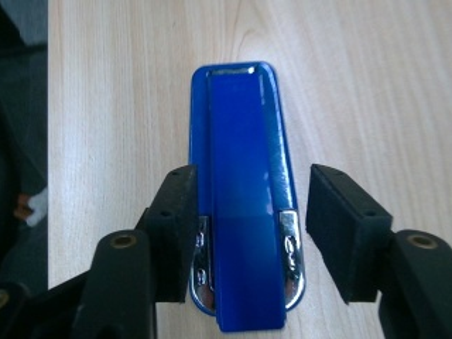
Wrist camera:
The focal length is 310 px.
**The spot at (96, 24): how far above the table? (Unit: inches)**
around 0.0 inches

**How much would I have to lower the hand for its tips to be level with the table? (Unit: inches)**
around 2.1 inches

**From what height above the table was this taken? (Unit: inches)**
around 6.5 inches

